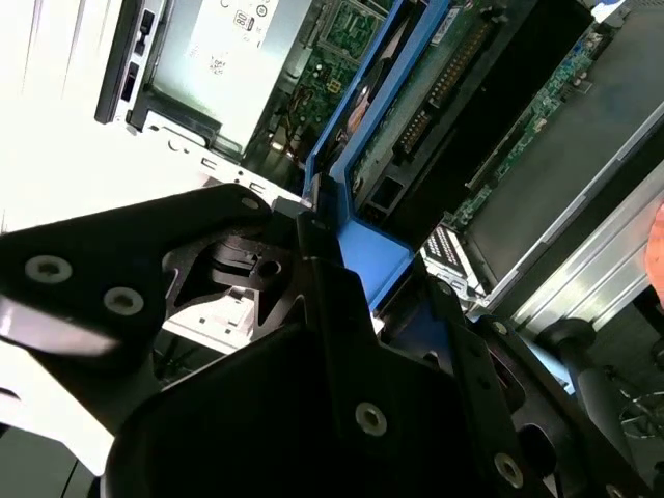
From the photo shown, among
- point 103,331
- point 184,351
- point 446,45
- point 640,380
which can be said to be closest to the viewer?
point 103,331

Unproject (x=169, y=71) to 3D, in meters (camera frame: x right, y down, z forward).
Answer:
(-0.110, -0.120, 0.277)

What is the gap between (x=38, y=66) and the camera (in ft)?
1.413

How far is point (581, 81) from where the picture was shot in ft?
1.306

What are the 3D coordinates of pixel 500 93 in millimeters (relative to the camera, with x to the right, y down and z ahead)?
(48, -43, 114)

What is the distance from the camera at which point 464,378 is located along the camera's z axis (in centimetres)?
8.8

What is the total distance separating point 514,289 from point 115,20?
1.137 feet

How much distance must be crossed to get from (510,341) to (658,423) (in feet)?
7.317

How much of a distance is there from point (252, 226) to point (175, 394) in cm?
5.1

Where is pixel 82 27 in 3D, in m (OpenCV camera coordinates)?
(-0.251, -0.222, 0.410)

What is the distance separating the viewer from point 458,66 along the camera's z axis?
0.381ft

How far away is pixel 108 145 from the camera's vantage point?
471mm

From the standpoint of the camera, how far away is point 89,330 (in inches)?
2.45

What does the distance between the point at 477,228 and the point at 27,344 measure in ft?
1.470

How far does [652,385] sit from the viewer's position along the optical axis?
1.721m

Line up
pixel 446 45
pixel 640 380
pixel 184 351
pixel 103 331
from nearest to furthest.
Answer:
pixel 103 331 < pixel 446 45 < pixel 184 351 < pixel 640 380

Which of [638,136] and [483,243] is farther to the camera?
[483,243]

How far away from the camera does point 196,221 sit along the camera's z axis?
93 millimetres

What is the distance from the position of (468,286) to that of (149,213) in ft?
1.000

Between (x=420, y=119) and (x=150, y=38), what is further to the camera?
(x=150, y=38)

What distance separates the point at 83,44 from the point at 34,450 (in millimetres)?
1162

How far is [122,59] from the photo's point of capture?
0.265 m

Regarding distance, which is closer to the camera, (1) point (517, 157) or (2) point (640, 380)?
(1) point (517, 157)
